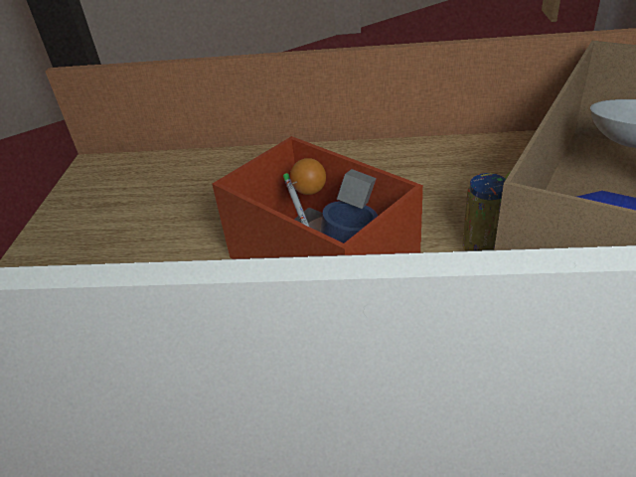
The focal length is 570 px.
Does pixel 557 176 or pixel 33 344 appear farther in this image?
pixel 557 176

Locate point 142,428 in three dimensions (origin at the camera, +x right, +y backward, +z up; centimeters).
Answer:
(-12.9, -41.6, -14.0)

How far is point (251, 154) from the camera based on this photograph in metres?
1.389

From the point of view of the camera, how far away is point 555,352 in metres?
0.342

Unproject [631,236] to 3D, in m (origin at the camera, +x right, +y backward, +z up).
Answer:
(0.422, -0.762, 0.003)

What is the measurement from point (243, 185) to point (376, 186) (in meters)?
0.240

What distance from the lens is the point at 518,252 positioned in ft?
1.040

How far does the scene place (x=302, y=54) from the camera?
1.295 m

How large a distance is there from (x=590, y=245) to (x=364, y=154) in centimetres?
64.3

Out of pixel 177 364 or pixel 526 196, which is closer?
pixel 177 364

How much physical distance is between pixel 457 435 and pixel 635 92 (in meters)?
1.091

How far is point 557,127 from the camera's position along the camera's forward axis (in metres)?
1.079

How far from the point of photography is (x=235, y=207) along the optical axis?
968 mm

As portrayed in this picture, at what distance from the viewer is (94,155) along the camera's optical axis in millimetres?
1455

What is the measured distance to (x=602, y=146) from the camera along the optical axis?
1.274m

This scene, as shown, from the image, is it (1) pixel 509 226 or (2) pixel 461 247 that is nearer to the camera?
(1) pixel 509 226

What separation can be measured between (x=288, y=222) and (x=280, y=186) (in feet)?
0.804
